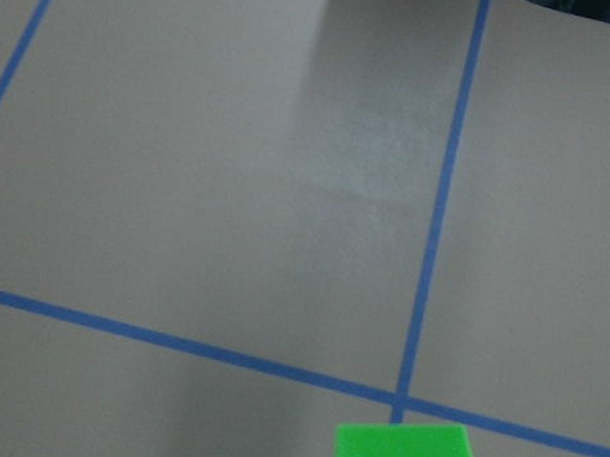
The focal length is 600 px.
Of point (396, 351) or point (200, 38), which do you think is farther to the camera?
point (200, 38)

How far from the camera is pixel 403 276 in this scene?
0.496 m

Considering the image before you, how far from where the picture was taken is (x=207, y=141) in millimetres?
536

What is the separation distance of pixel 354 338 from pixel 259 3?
1.092ft

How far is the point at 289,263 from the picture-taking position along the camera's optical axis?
500 mm

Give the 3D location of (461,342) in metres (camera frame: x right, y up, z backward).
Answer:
(0.128, -0.093, -0.478)

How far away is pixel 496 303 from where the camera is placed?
48.9 centimetres

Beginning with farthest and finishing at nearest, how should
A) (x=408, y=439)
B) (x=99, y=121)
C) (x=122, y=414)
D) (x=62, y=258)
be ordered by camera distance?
(x=99, y=121)
(x=62, y=258)
(x=122, y=414)
(x=408, y=439)

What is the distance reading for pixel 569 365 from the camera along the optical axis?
47.2 centimetres

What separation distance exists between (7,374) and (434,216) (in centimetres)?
36.2

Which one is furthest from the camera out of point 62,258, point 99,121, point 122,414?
point 99,121

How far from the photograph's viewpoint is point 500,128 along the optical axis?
1.775ft

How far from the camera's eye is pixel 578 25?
22.74 inches

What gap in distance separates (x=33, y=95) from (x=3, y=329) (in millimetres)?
208

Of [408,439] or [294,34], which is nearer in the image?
[408,439]

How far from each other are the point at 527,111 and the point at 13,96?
463 millimetres

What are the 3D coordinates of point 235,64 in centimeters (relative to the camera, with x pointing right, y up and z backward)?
(-6.4, 15.2, -56.2)

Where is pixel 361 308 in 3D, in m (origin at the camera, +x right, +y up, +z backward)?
(0.047, -0.066, -0.488)

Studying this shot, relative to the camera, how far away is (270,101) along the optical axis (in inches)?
21.63

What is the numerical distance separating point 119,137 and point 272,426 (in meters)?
0.279

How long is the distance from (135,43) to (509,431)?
470mm

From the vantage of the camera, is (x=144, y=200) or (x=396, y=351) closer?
(x=396, y=351)

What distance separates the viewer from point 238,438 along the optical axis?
456 millimetres
